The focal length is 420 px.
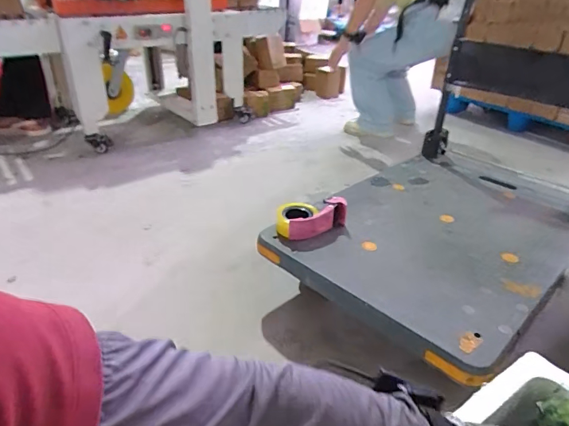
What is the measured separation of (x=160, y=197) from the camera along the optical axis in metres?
1.450

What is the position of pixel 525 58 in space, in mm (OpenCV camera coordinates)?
(621, -400, 1093)

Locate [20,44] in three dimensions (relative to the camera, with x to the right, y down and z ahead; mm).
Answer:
(-834, -532, 1338)

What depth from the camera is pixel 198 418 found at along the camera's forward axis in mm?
242

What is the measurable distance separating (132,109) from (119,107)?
1.126 ft

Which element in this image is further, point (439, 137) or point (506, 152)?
point (506, 152)

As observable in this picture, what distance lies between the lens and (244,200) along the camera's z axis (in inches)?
60.68

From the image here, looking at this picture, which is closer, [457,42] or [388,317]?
[388,317]

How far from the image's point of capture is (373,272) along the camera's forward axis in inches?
35.02

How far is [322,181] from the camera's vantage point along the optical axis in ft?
5.404

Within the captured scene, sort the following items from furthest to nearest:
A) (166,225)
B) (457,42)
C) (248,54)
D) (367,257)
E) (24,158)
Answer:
(248,54) → (24,158) → (166,225) → (457,42) → (367,257)

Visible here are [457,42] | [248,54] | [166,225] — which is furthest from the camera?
[248,54]

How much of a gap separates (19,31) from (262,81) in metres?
1.040

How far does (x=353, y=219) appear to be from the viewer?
3.461 ft

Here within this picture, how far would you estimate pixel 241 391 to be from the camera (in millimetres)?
272

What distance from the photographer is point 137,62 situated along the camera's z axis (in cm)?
225.8

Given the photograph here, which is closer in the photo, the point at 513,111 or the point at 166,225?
the point at 166,225

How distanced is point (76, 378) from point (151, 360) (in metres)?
0.051

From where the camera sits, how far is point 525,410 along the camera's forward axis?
534 mm

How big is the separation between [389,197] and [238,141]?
2.966ft

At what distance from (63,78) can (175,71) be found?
0.713m

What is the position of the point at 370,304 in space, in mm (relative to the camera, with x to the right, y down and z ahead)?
(161, 173, 797)

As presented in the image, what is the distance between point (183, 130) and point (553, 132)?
174.4 centimetres
